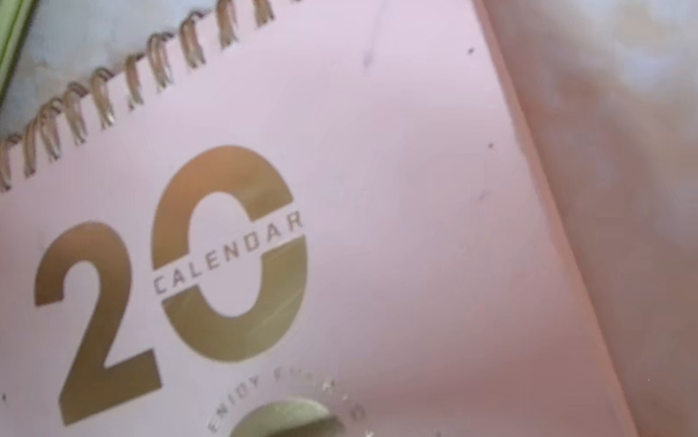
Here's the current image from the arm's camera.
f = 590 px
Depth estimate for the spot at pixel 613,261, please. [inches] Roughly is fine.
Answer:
4 inches
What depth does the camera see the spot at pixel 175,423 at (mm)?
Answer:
125 millimeters
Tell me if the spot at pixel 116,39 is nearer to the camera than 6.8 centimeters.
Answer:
no
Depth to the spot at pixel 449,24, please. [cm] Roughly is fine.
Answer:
9 centimeters
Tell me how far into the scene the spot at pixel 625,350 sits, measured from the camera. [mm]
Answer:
96 millimeters
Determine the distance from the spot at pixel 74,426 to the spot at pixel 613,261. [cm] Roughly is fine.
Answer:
12 centimeters
